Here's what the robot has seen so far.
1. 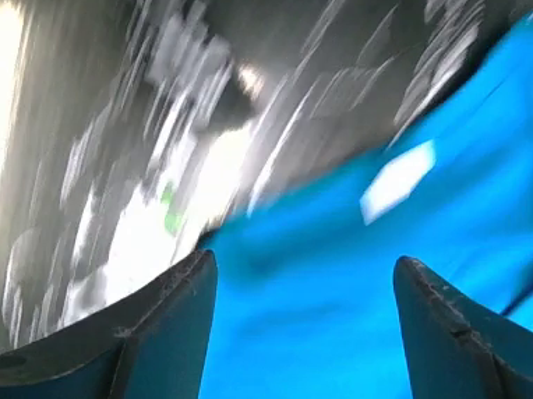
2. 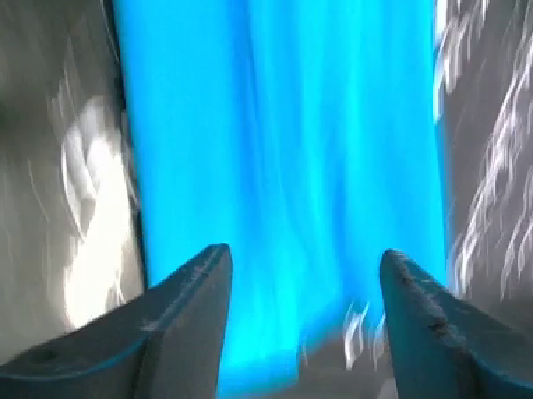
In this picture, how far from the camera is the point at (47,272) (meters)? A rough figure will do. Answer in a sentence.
The point at (47,272) appears at a camera distance of 0.24 m.
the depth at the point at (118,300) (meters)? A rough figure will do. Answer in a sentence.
The camera is separated from the point at (118,300) by 0.27 m.
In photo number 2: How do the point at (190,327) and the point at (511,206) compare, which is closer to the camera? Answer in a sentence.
Checking the point at (190,327) against the point at (511,206), the one with less depth is the point at (190,327).
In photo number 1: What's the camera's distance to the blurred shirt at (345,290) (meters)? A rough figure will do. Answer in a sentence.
Along the camera's viewing axis, the blurred shirt at (345,290) is 0.26 m out.
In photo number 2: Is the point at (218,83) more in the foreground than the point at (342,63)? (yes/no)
yes
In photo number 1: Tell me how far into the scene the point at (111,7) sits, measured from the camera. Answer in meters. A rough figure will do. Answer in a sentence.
The point at (111,7) is at a depth of 0.19 m.
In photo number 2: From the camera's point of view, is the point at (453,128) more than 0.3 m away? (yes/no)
yes
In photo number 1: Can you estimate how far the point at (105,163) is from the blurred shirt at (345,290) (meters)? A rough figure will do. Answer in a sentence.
The 3D distance between the blurred shirt at (345,290) and the point at (105,163) comes to 0.12 m.
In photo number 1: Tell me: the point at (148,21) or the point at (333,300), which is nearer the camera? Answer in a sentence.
Checking the point at (148,21) against the point at (333,300), the one with less depth is the point at (148,21).
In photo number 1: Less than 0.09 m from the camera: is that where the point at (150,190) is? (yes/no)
no
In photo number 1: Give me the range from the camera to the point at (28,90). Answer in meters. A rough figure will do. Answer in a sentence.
The distance from the camera to the point at (28,90) comes out to 0.20 m.
